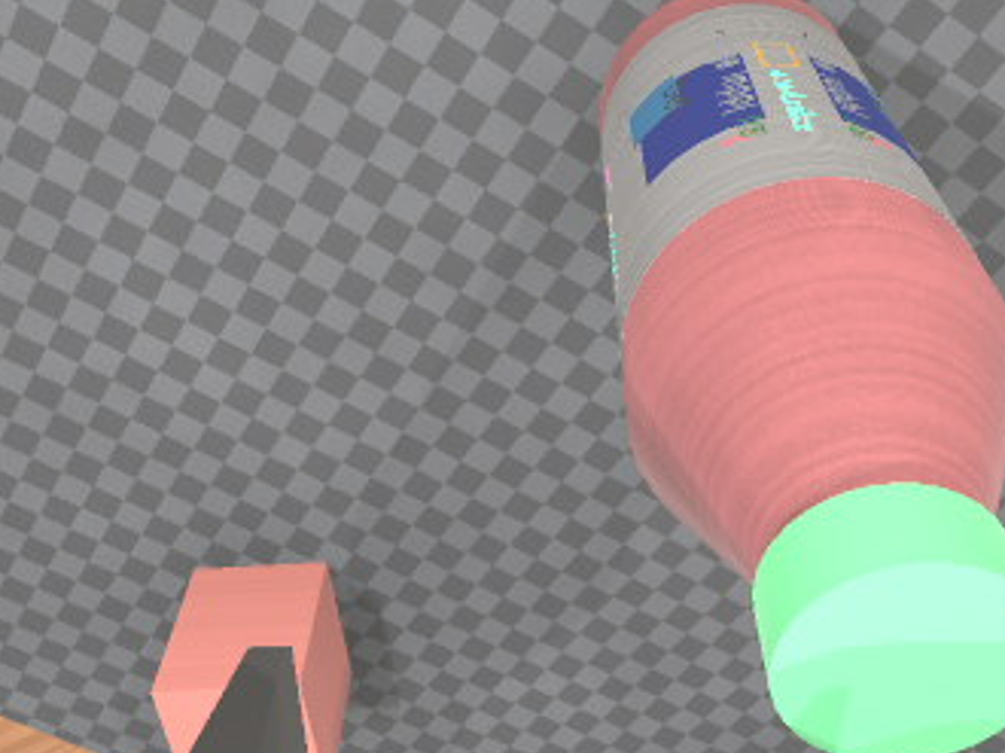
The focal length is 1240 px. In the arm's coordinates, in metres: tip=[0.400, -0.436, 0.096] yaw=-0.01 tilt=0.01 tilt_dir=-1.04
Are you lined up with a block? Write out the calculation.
Block: at (257, 617)
Going straight down, the gripper lands at: (598, 38)
Error right in the picture ≈ -0.087 m
Error up in the picture ≈ -0.146 m
Picture right, in the arm's axes = (cos(yaw), sin(yaw)) = (cos(-0.01), sin(-0.01)) = (1.000, -0.010)
Picture up, in the arm's axes = (-sin(yaw), cos(yaw)) = (0.010, 1.000)
Move = error right * picture right + error up * picture up = -0.087 * (1.000, -0.010) + (-0.146) * (0.010, 1.000) = (-0.088, -0.145) m
Target = tip + move = (0.400, -0.436) + (-0.088, -0.145) = (0.312, -0.581) m
Length of the move = sqrt((-0.088)^2 + (-0.145)^2) = 0.170 m
Lined up (within 0.02 m)? 0.170 >= 0.02, so no
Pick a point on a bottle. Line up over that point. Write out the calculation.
Bottle: at (820, 376)
Going straight down, the gripper lands at: (598, 38)
Error right in the picture ≈ 0.022 m
Error up in the picture ≈ 0.001 m
Picture right, in the arm's axes = (cos(yaw), sin(yaw)) = (cos(-0.01), sin(-0.01)) = (1.000, -0.010)
Picture up, in the arm's axes = (-sin(yaw), cos(yaw)) = (0.010, 1.000)
Move = error right * picture right + error up * picture up = 0.022 * (1.000, -0.010) + 0.001 * (0.010, 1.000) = (0.022, 0.001) m
Target = tip + move = (0.400, -0.436) + (0.022, 0.001) = (0.422, -0.435) m
Length of the move = sqrt(0.022^2 + 0.001^2) = 0.022 m
Lined up already (within 0.02 m)? 0.022 >= 0.02, so no
